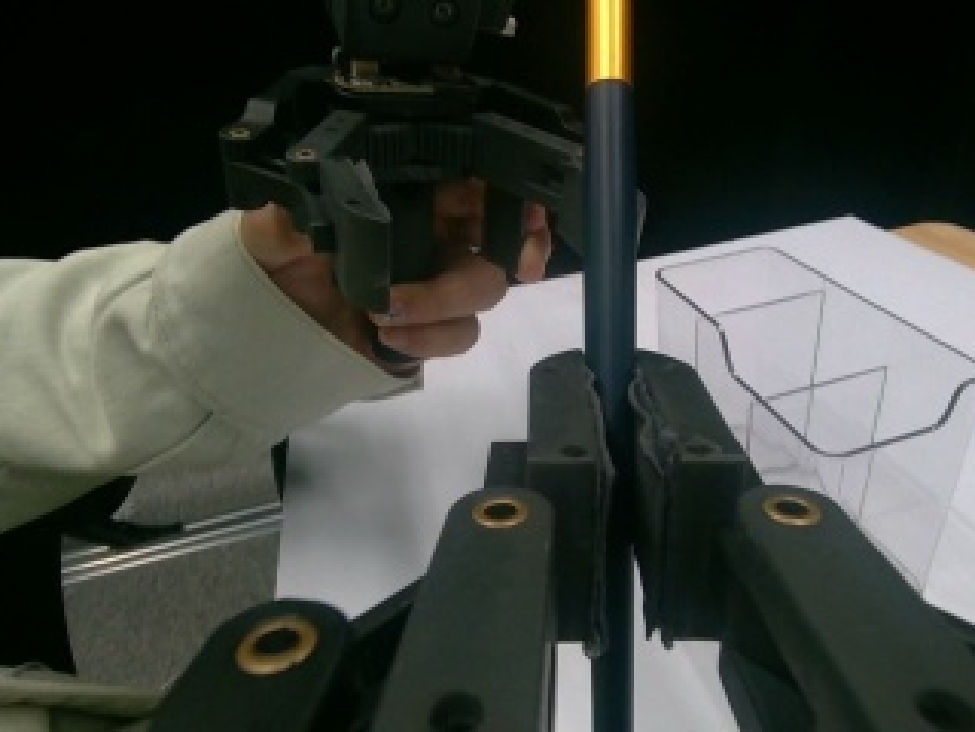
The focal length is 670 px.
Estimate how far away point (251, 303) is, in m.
0.261
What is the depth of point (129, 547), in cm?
133.2
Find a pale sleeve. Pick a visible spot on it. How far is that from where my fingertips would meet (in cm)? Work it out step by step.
Where the fingertips would meet: pixel (602, 404), depth ≈ 11.2 cm
Pale sleeve: pixel (126, 358), depth ≈ 27.8 cm
Ahead = object depth − fingertip depth = 27.8 − 11.2 = 16.6 cm
Right of the fingertips ≈ -18.8 cm
Down from the fingertips ≈ -1.0 cm
Straight-line distance = √(ahead² + right² + down²) = √(16.6² + (-18.8)² + (-1.0)²) = 25.1 cm
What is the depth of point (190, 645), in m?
1.124
